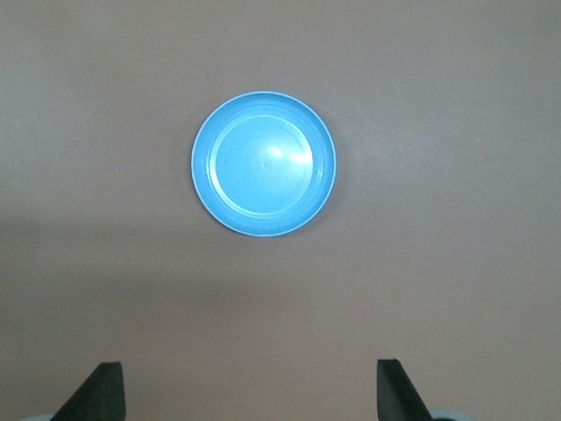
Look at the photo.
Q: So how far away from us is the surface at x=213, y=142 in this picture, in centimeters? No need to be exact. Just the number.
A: 59
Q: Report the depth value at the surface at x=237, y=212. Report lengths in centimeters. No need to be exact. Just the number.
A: 60
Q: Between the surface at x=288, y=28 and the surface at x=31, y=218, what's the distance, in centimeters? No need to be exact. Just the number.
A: 46
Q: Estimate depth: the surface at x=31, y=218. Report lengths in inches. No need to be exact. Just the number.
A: 24
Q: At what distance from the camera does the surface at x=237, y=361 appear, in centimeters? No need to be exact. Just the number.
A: 63
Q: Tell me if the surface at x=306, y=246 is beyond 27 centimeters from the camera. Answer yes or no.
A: Yes
